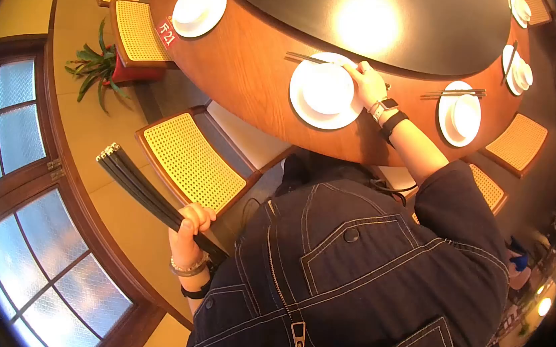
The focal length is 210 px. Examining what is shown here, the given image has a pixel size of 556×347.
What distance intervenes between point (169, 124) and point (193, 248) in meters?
0.55

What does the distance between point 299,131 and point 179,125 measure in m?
0.46

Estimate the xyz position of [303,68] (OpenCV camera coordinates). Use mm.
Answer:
(61, -243, 432)

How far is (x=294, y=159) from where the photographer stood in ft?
4.32

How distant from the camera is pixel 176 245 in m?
0.25

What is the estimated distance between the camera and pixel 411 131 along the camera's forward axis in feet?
1.05

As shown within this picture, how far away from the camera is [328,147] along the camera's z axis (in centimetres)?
51.8

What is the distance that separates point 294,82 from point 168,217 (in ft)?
1.30

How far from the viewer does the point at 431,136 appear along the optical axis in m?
0.44

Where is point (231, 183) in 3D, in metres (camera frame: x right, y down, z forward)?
(-0.170, 0.038, 0.749)

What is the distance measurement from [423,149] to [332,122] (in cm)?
24.4

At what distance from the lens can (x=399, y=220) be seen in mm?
176

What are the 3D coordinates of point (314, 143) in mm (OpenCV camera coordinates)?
(95, -78, 520)

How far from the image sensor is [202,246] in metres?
0.29

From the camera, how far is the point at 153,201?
0.683 ft

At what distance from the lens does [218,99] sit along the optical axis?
530 millimetres

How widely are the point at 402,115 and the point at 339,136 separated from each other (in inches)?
7.21
